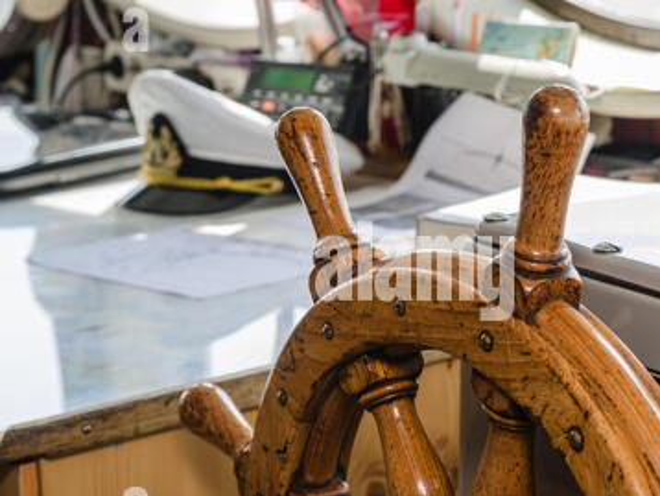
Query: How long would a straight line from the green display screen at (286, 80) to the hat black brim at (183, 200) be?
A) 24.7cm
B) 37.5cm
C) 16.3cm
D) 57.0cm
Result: A
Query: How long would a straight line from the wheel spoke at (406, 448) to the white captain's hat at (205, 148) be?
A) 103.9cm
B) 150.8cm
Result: A
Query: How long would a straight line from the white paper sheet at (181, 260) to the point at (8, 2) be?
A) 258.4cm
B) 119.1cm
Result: B
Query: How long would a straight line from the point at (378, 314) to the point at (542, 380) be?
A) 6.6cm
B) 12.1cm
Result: B
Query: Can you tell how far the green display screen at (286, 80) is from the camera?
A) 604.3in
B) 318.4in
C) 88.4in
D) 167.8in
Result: C
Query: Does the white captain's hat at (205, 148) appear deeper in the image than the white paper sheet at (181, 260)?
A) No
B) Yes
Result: B
